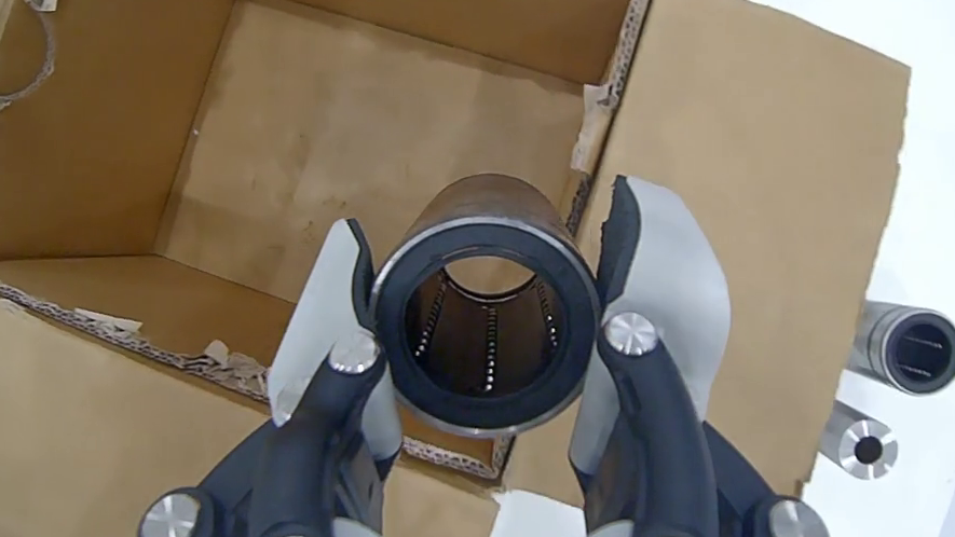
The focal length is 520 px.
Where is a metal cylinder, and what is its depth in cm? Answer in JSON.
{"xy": [908, 348], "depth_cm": 29.9}
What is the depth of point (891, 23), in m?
0.36
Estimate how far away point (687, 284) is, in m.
0.09
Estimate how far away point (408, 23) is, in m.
0.36
